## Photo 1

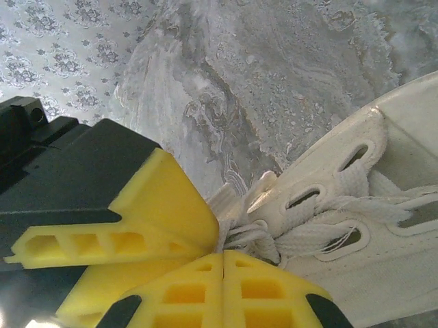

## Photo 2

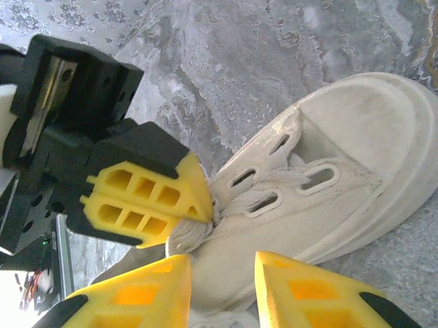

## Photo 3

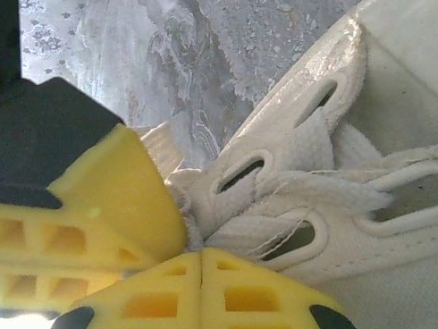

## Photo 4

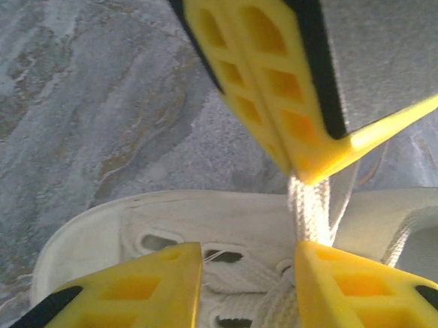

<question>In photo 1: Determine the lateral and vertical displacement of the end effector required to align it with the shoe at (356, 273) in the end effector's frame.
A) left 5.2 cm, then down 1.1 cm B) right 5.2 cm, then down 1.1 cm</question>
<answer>B)</answer>
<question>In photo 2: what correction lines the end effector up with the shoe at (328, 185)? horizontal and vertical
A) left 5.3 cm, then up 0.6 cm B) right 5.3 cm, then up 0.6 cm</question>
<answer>B)</answer>
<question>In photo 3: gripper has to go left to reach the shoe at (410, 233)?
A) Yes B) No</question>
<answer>B)</answer>
